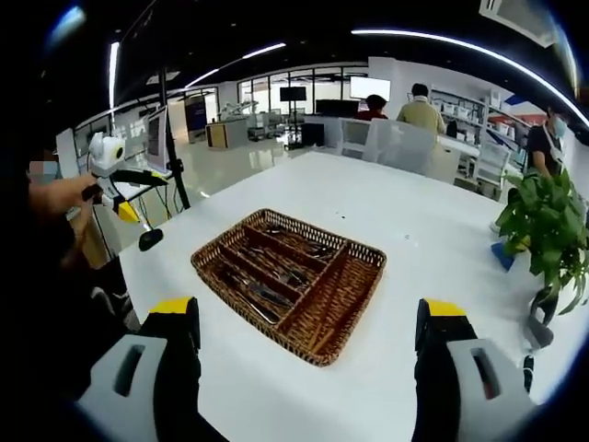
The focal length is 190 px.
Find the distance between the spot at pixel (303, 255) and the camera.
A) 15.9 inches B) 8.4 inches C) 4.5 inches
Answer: A) 15.9 inches
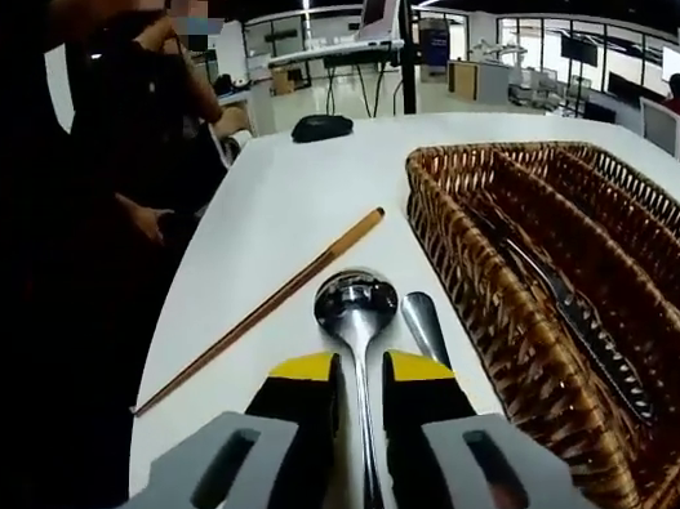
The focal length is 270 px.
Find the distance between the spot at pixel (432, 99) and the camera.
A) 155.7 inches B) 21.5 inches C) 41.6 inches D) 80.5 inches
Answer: A) 155.7 inches
